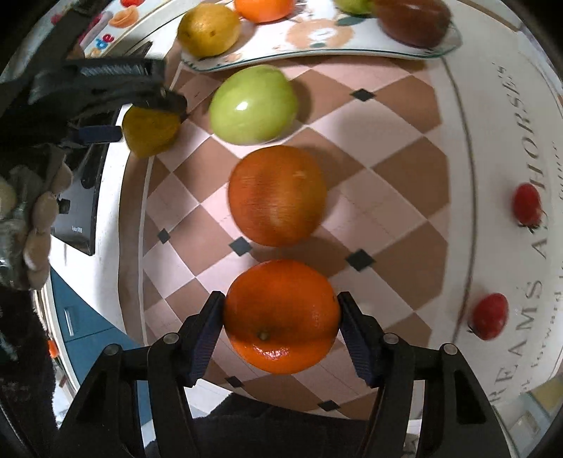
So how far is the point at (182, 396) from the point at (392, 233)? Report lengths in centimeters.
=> 13.6 cm
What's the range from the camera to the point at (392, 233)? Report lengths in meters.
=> 0.124 m
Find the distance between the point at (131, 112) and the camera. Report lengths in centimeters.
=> 12.6 cm
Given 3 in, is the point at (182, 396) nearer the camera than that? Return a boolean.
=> true
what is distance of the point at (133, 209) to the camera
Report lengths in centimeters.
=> 18.6 cm
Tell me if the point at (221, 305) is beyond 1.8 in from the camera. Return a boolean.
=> true
